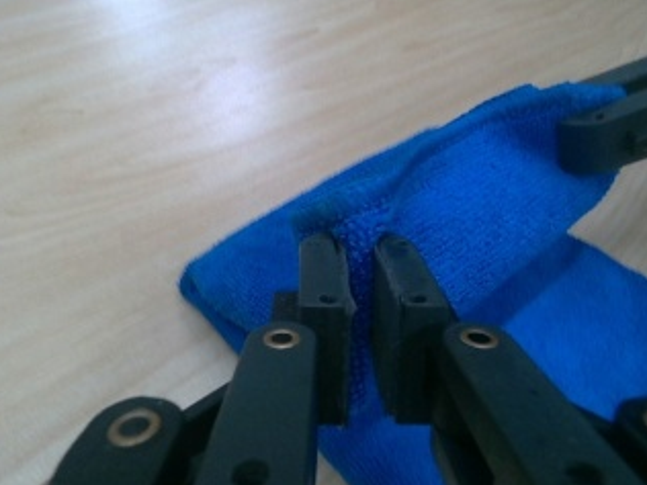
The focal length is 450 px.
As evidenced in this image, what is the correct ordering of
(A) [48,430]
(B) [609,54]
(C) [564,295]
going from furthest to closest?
(B) [609,54]
(C) [564,295]
(A) [48,430]

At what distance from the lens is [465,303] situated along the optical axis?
0.115 meters

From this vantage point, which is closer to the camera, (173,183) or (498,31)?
(173,183)

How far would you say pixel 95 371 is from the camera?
0.499ft

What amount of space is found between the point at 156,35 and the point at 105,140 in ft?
0.351

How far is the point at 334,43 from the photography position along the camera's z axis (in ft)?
1.006

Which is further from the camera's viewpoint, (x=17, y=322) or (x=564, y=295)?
(x=564, y=295)

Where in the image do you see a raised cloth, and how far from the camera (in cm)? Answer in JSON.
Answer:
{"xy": [478, 203], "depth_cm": 12.3}

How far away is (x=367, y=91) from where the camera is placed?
27.7 cm

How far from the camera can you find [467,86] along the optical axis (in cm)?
29.3

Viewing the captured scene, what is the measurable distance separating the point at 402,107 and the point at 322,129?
0.056 m

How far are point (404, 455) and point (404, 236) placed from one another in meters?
0.060

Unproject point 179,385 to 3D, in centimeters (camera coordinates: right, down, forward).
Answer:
(-5.0, 5.0, 15.3)

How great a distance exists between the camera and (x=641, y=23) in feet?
1.263

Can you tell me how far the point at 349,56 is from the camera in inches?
11.76

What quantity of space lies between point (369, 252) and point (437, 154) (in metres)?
0.041

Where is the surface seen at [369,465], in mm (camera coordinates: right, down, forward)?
(12, 60, 120)

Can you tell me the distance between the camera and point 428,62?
30.6 cm
